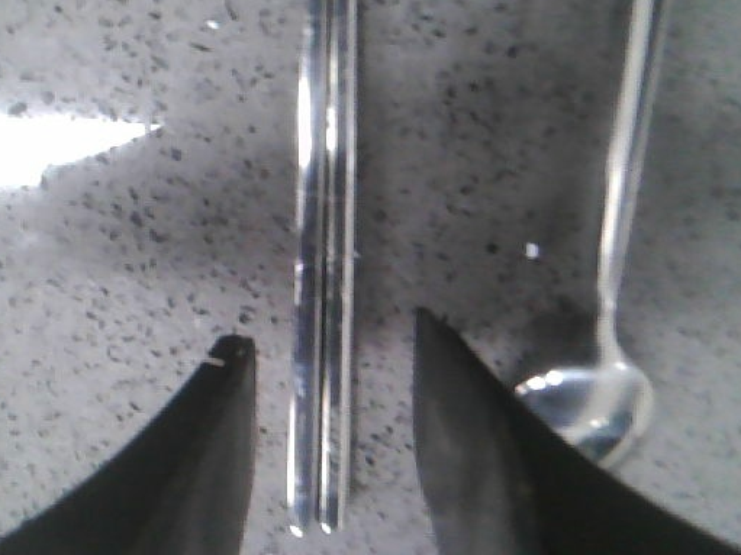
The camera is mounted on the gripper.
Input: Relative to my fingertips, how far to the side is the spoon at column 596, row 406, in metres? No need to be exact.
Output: Right by 0.06 m
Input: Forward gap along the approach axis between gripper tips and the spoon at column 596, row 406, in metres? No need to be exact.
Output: Approx. 0.04 m
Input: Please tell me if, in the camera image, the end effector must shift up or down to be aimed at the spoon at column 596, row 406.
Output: Down
